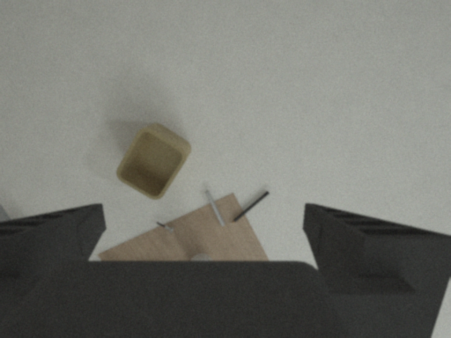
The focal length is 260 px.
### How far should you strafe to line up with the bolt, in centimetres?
left 10.1 cm

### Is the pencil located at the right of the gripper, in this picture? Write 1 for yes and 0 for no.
1

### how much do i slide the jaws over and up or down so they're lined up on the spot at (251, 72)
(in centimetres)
right 5.2 cm and up 7.8 cm

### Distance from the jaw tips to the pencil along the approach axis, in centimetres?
about 33.4 cm

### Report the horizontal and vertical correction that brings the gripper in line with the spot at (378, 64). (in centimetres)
right 25.3 cm and up 9.0 cm

